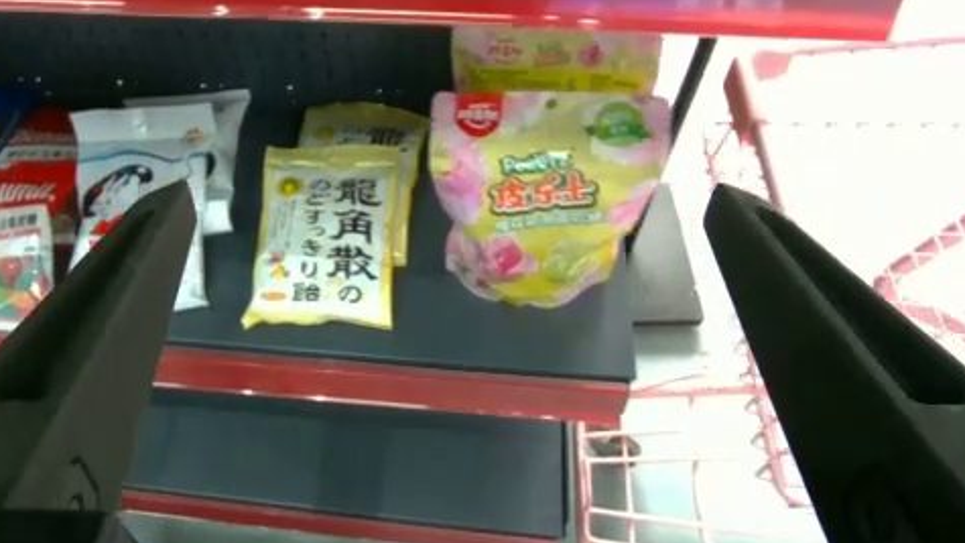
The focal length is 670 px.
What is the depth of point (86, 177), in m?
0.638
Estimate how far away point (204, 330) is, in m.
0.597
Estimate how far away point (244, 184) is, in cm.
68.4
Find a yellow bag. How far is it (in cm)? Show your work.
Position in the image: (324, 261)
Opposite edges: (258, 234), (391, 242)
Size in pixels = sqrt((391 - 258)**2 + (242 - 234)**2) = 133 px
Actual size ~ 12.6 cm
Distance = focal length * actual size / size in pixels = 670 * 12.6 / 133 = 63.5 cm
